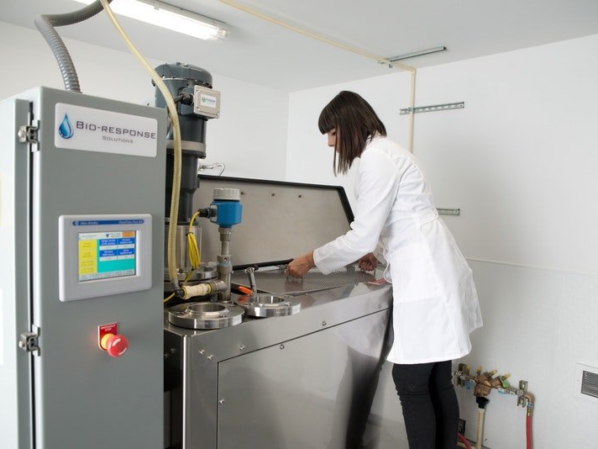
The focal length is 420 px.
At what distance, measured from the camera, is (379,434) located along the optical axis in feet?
5.02

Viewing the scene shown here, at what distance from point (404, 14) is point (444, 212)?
1.04 m

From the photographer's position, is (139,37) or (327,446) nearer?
(327,446)

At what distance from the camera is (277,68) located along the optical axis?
2.69 m

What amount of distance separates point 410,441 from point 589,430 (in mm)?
1017

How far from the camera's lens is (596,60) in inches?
71.0

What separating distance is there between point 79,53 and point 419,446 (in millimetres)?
2617

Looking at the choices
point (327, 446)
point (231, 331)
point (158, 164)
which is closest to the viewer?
point (158, 164)

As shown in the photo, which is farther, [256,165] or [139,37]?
[256,165]

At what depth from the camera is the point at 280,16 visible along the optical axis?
1.87m

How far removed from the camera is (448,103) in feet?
7.50

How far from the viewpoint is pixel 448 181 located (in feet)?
7.45

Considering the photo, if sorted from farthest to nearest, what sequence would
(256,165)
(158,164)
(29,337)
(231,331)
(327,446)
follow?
(256,165) > (327,446) > (231,331) > (158,164) > (29,337)

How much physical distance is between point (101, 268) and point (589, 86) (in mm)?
2073

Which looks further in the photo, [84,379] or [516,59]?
[516,59]

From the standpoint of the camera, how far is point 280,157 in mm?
3313

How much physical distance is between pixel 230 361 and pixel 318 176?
221 centimetres

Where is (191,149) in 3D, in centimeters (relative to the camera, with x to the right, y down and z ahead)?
(-27, -19, 106)

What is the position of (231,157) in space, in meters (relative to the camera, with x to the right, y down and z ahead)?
(-0.49, -0.49, 3.07)

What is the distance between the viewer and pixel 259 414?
1.03 meters

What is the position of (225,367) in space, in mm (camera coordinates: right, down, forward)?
(-163, 318, 930)

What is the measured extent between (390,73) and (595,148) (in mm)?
1229

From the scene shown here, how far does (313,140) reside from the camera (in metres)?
3.10
